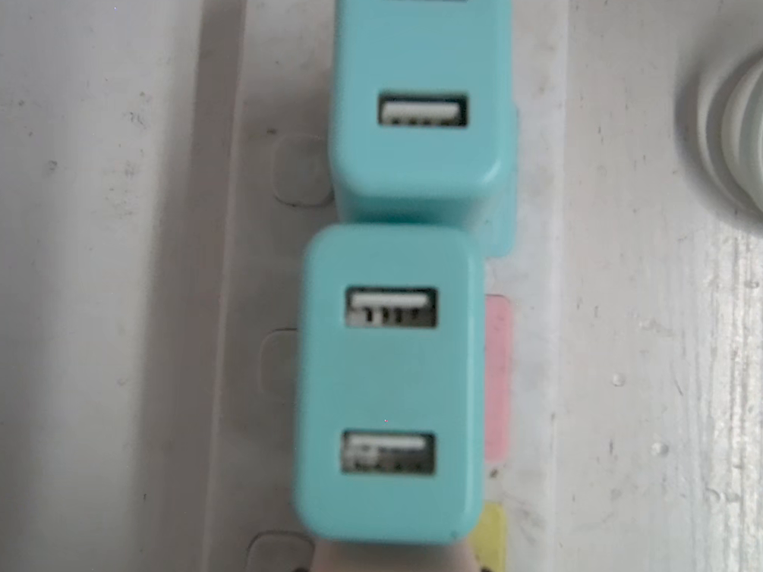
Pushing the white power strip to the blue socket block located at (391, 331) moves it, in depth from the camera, closer
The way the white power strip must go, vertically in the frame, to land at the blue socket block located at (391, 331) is down.
